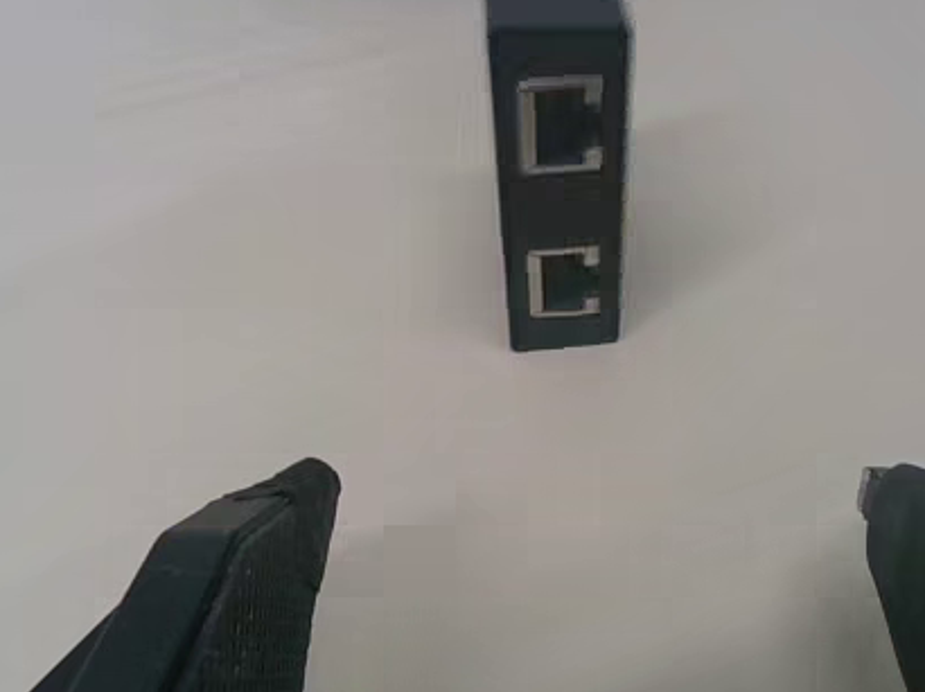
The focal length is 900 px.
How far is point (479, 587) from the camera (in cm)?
12.0
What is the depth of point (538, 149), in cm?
13.3
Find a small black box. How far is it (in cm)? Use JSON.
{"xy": [560, 34], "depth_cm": 12.2}
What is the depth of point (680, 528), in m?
0.12
